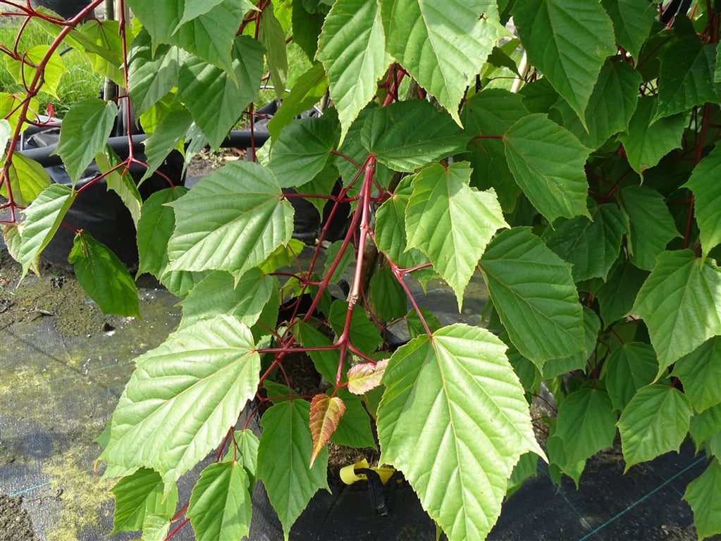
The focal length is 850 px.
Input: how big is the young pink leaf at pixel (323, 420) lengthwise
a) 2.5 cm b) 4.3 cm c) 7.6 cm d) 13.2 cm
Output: b)
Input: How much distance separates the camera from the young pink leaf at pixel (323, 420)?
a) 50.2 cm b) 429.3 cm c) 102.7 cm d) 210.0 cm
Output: a)
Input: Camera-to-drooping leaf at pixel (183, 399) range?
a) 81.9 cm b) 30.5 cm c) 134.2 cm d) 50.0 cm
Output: d)
